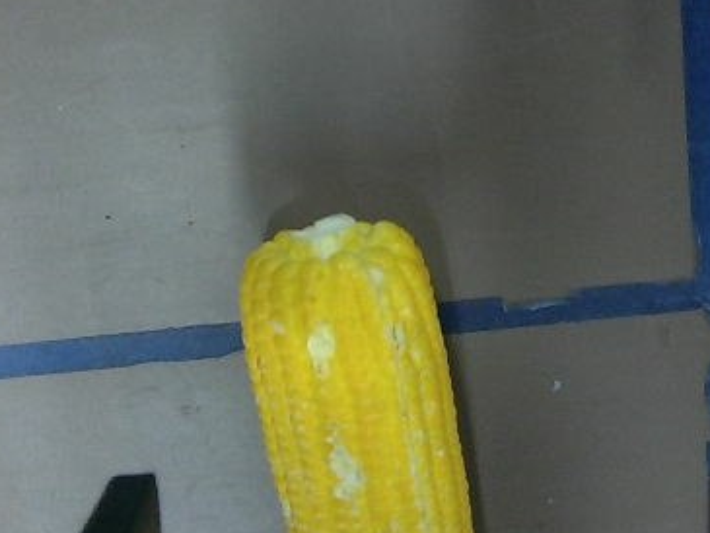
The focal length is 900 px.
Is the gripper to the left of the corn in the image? No.
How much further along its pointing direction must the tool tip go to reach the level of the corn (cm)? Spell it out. Five centimetres.
